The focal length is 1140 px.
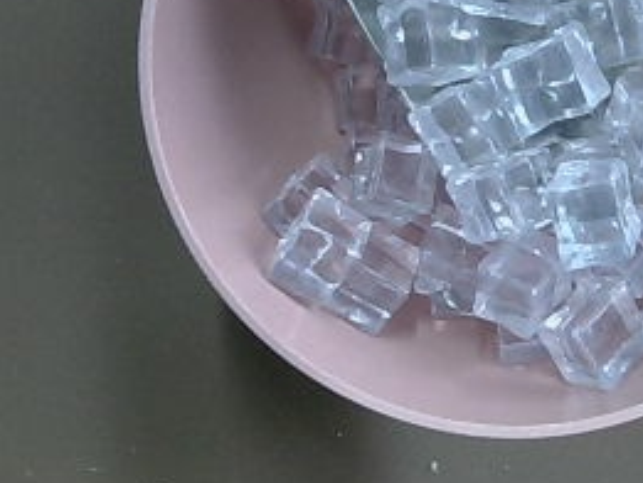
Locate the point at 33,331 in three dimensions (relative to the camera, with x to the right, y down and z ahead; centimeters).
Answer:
(-10.0, 3.1, 41.9)

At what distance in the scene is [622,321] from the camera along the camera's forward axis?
0.315 metres

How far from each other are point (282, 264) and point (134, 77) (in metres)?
0.115

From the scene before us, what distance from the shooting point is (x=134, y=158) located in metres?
0.410

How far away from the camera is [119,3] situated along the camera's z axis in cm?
40.7

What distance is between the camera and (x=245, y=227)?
0.338 metres

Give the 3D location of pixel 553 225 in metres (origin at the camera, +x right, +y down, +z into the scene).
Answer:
(0.063, -0.004, 0.308)

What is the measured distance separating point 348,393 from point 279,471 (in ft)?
0.368

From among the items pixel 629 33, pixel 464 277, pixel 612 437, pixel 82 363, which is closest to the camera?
pixel 629 33

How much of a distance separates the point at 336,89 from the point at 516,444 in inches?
5.44

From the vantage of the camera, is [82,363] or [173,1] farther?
[82,363]

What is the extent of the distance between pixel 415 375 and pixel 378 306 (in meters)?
0.024

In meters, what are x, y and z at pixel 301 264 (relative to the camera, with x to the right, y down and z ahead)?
(-0.005, 0.007, 0.331)

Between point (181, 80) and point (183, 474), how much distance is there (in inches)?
6.15

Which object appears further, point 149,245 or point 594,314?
point 149,245

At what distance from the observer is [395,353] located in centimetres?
34.2

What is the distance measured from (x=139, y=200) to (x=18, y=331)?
0.207ft

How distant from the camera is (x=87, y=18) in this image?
0.409m

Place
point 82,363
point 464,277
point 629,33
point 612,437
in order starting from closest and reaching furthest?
point 629,33, point 464,277, point 612,437, point 82,363

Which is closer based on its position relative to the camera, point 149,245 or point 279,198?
point 279,198

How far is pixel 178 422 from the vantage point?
0.413 meters

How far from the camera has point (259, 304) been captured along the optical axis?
0.319 meters

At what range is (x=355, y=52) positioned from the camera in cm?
36.7
